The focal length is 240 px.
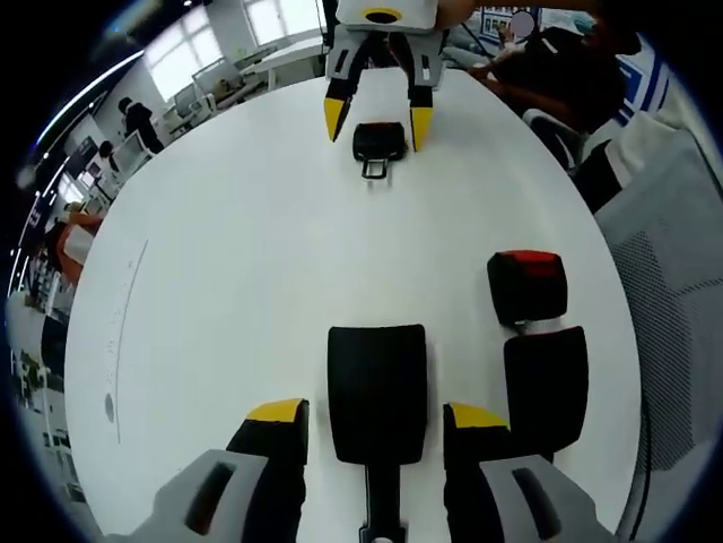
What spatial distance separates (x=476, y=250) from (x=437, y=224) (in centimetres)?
3.5

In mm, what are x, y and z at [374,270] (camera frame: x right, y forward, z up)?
(2, 162, 12)

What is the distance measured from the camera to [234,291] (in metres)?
0.169

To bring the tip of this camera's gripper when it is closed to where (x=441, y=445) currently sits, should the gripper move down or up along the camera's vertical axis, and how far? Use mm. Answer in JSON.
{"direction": "down", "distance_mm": 33}

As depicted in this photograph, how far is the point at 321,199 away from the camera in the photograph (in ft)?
0.642

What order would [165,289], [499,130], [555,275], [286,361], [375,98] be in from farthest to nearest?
1. [375,98]
2. [499,130]
3. [165,289]
4. [286,361]
5. [555,275]

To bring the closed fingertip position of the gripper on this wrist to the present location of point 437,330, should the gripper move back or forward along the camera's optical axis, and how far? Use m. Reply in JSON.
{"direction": "forward", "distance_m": 0.026}

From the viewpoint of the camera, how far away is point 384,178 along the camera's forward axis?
19.5 cm

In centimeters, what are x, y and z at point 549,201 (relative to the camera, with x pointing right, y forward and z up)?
(17.2, 17.4, 8.4)

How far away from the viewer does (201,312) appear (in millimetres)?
165

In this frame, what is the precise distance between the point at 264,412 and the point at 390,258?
4.85 inches

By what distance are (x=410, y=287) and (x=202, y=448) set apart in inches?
7.98

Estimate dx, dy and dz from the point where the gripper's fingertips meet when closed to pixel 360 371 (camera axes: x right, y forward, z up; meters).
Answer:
(-0.009, -0.002, 0.017)

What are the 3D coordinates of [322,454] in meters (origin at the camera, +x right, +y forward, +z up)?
(-0.030, 0.119, -0.101)

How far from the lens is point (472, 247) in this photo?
0.162 metres

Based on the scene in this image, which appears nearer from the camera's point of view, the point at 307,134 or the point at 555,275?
the point at 555,275

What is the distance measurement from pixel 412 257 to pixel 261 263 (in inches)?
4.61

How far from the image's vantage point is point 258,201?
0.678 feet

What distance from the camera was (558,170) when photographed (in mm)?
191

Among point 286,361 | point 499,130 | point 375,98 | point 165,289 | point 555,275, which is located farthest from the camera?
point 375,98

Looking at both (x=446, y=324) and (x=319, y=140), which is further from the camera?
(x=319, y=140)

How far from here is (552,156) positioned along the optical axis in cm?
20.2

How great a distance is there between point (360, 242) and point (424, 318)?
0.071 metres

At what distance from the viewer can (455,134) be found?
0.730 ft

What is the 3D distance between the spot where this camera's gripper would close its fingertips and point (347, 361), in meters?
0.027

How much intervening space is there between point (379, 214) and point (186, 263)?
19.7 centimetres
